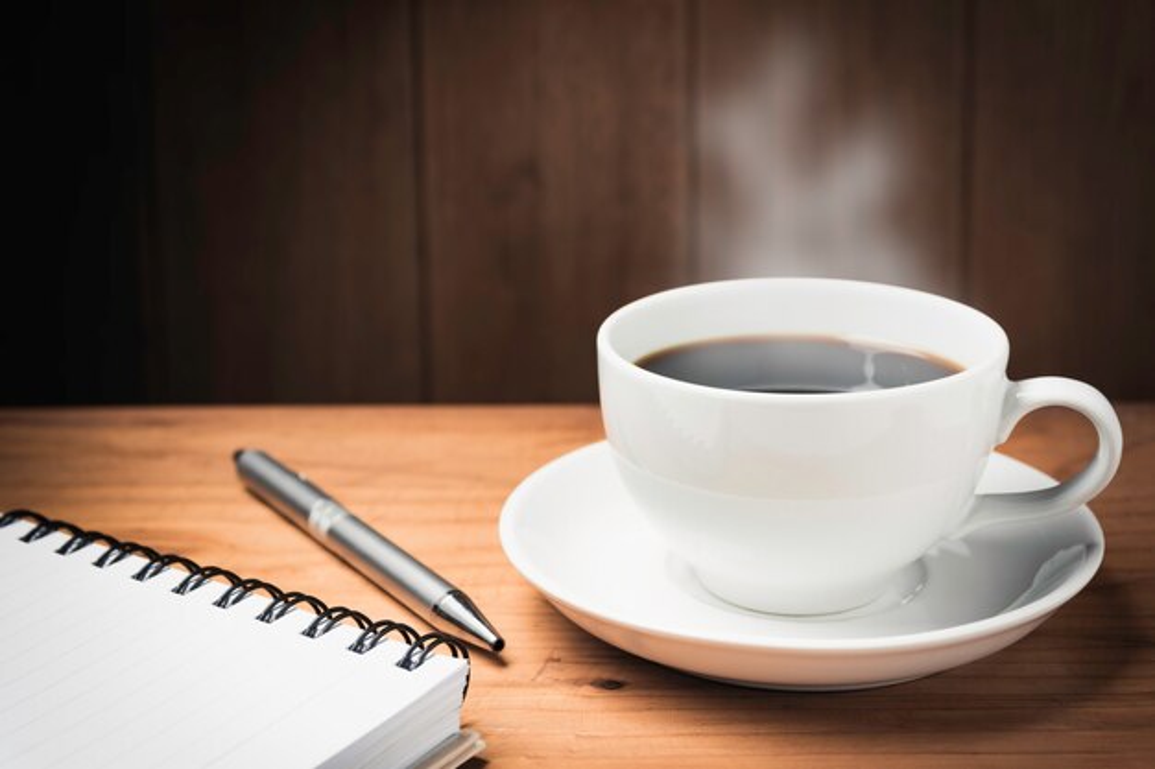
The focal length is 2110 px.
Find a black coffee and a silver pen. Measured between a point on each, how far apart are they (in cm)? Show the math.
Black coffee: at (796, 366), depth ≈ 53.6 cm
Silver pen: at (366, 548), depth ≈ 54.5 cm
Difference across the image ≈ 12.0 cm
Depth difference = 54.5 − 53.6 = 0.9 cm
Total distance = √(difference across the image² + depth difference²) = √(12.0² + 0.9²) = 12.0 cm
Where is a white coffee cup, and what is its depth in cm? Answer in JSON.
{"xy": [823, 452], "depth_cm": 46.4}
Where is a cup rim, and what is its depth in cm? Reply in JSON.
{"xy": [807, 399], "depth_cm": 46.0}
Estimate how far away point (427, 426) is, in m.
0.680
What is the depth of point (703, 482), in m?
0.476
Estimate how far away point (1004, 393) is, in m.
0.493
